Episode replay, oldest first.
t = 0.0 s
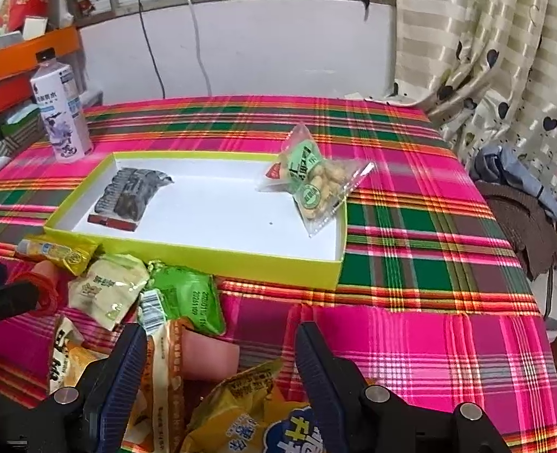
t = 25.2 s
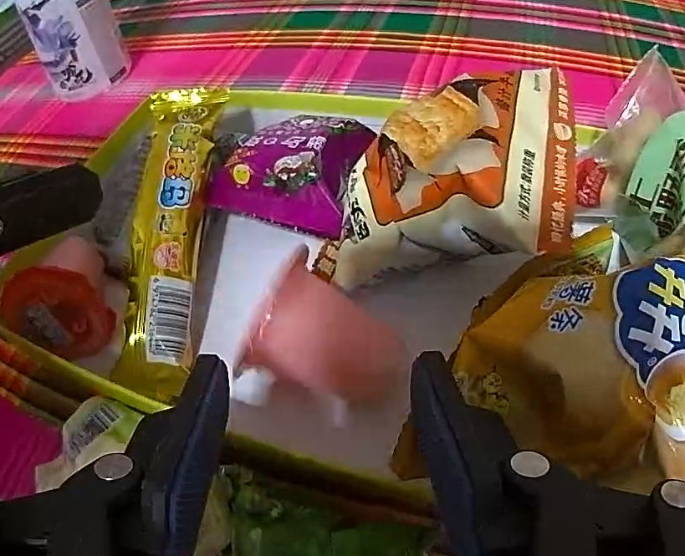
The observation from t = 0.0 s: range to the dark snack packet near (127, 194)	32.3 cm.
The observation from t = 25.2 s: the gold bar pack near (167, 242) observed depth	18.0 cm.
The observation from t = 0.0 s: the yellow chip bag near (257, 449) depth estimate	11.7 cm.
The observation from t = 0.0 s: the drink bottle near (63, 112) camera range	38.5 cm.
